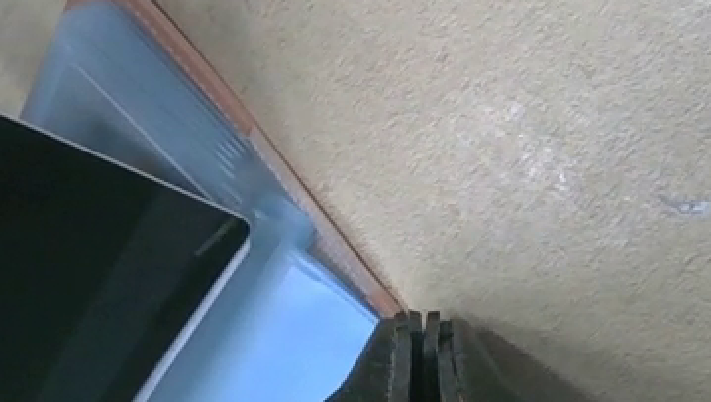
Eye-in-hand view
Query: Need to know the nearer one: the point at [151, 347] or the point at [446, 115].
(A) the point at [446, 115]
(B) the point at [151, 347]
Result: A
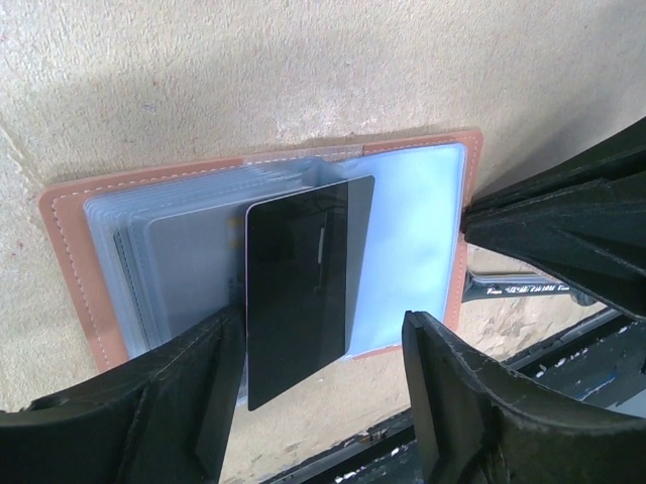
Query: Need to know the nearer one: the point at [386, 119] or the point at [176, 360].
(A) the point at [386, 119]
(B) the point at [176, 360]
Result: B
